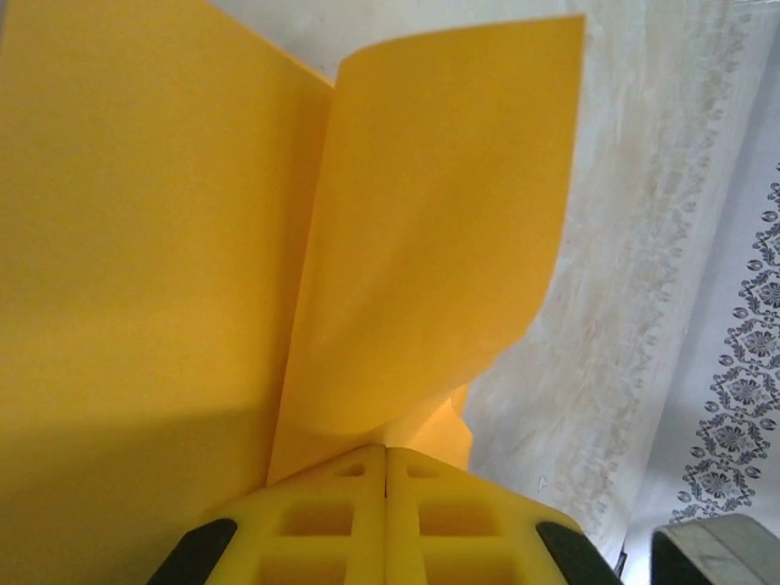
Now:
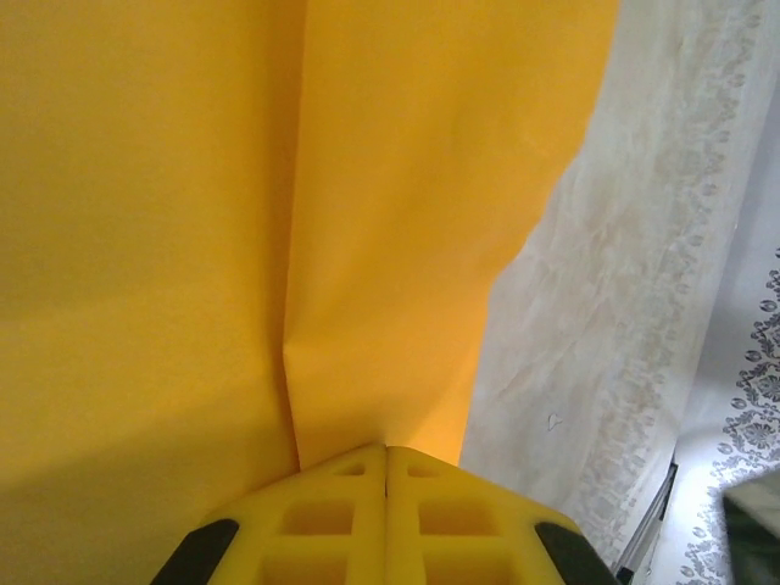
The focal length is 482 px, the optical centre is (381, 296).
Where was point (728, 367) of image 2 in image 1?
[675, 461]
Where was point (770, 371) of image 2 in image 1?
[713, 468]
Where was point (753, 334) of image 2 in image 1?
[698, 432]
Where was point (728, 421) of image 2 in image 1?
[674, 513]
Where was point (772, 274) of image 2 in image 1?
[715, 378]
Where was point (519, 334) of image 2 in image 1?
[531, 403]
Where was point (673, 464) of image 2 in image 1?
[622, 553]
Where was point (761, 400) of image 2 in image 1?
[704, 495]
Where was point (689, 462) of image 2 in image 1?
[637, 551]
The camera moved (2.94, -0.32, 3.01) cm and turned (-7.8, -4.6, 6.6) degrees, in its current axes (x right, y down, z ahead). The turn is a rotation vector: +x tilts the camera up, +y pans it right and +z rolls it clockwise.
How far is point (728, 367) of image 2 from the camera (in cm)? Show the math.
Match in image 1: (675, 461)
Lens distortion: small
With the camera's turn undone = (675, 461) rotated by (7.8, 4.6, -6.6) degrees = (734, 360)
Disparity in y = 360 - 367 = -7 px, too small to triangulate
Depth: about 55.6 cm
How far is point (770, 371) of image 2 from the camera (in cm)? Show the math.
Match in image 1: (713, 468)
Lens distortion: small
With the camera's turn undone = (713, 468) rotated by (7.8, 4.6, -6.6) degrees = (775, 363)
Disparity in y = 363 - 371 = -8 px, too small to triangulate
Depth: about 53.0 cm
